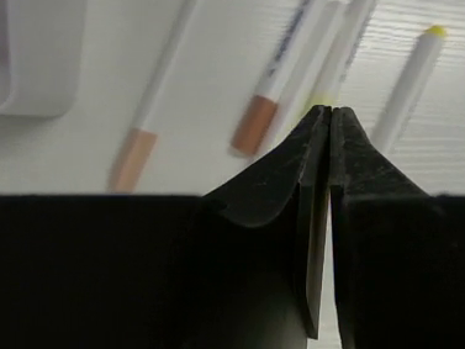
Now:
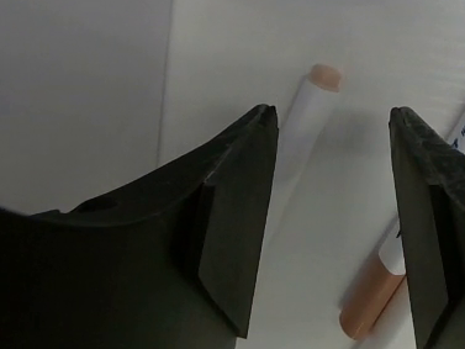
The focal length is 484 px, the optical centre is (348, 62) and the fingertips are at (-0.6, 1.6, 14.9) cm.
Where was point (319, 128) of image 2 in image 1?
[208, 3]
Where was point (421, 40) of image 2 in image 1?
out of view
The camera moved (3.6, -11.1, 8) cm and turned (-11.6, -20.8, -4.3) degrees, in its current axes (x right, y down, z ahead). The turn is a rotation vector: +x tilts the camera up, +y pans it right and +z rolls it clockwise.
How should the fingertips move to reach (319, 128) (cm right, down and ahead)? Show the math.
Same point in image 1: (208, 3)
Lens distortion: small
With the camera's turn undone = (208, 3) rotated by (11.6, 20.8, 4.3) degrees = (394, -101)
Disparity in y = -101 - 128 = -229 px
Pixels from centre = -101 - 62 = -163 px
Depth = (focal length × move down - pixels from centre × move ahead) / disparity = (484 × (-11.1) - (-163) × 8) / (-229) = (-5372.4 - (-1304)) / (-229) = -4068.4 / (-229) = 17.8 cm
Right of the camera = (x - centre x) × depth / focal length = (319 - 348) × 17.8 / 484 = -1.1 cm
Down from the camera = (y - centre y) × depth / focal length = (128 - 62) × 17.8 / 484 = 2.4 cm
From the fingertips = (right, down, depth) - fingertips = (-1.1, 2.4, 17.8) - (-0.6, 1.6, 14.9) = (-0.5, 0.8, 2.9) cm
If I closed now, would that point be between the fingertips? no
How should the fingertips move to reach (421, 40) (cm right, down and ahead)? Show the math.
Same point in image 1: out of view, so can't triangulate
Depth by eye ≈ 17.7 cm
Right of the camera = (x - centre x) × depth / focal length = (421 - 348) × 17.7 / 484 = 2.7 cm
Down from the camera = (y - centre y) × depth / focal length = (40 - 62) × 17.7 / 484 = -0.8 cm
From the fingertips = (right, down, depth) - fingertips = (2.7, -0.8, 17.7) - (-0.6, 1.6, 14.9) = (3.3, -2.4, 2.8) cm
If I closed now, would that point be between the fingertips? no
